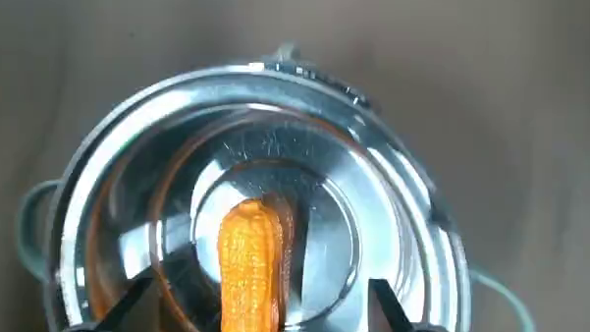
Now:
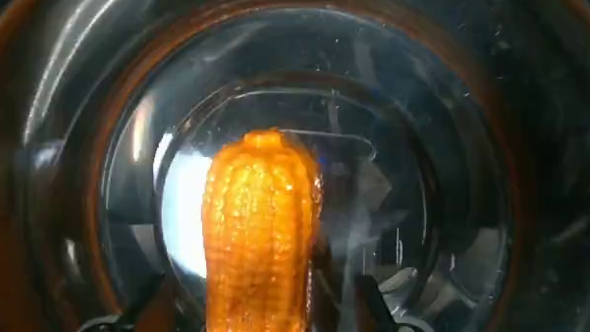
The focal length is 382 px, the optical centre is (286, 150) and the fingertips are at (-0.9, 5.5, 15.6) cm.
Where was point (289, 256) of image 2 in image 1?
[262, 269]
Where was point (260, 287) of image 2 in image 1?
[247, 286]
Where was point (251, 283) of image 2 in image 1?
[243, 284]
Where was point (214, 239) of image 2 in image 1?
[223, 260]
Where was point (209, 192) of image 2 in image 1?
[220, 235]
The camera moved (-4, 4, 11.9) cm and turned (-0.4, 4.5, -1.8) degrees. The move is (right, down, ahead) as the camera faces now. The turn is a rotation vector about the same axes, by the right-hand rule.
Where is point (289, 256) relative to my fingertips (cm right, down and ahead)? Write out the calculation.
Same point in image 1: (262, 269)
Lens distortion: small
Without the rotation = (262, 269) rotated by (0.4, -4.5, 1.8) degrees = (228, 266)
Shift in x = 228 - 289 = -61 px
Pixels from centre = 228 - 286 = -58 px
Depth = (focal length · move right - pixels from centre · move ahead) / shift = (382 · (-4) - (-58) · 11.9) / (-61) = (-1528 - (-690.2)) / (-61) = -837.8 / (-61) = 13.7 cm
Right of the camera = (x - centre x) · depth / focal length = (289 - 286) · 13.7 / 382 = 0.1 cm
Down from the camera = (y - centre y) · depth / focal length = (256 - 150) · 13.7 / 382 = 3.8 cm
Offset = (right, down, depth) - fingertips = (0.1, 3.8, 13.7) - (-0.9, 5.5, 15.6) = (1.0, -1.7, -1.9) cm
Between the fingers? no
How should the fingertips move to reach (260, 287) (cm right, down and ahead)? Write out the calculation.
Same point in image 1: (247, 286)
Lens distortion: small
Without the rotation = (247, 286) rotated by (0.4, -4.5, 1.8) degrees = (212, 283)
Shift in x = 212 - 260 = -48 px
Pixels from centre = 212 - 286 = -74 px
Depth = (focal length · move right - pixels from centre · move ahead) / shift = (382 · (-4) - (-74) · 11.9) / (-48) = (-1528 - (-880.6)) / (-48) = -647.4 / (-48) = 13.5 cm
Right of the camera = (x - centre x) · depth / focal length = (260 - 286) · 13.5 / 382 = -0.9 cm
Down from the camera = (y - centre y) · depth / focal length = (287 - 150) · 13.5 / 382 = 4.8 cm
Offset = (right, down, depth) - fingertips = (-0.9, 4.8, 13.5) - (-0.9, 5.5, 15.6) = (0.0, -0.7, -2.1) cm
Between the fingers? yes
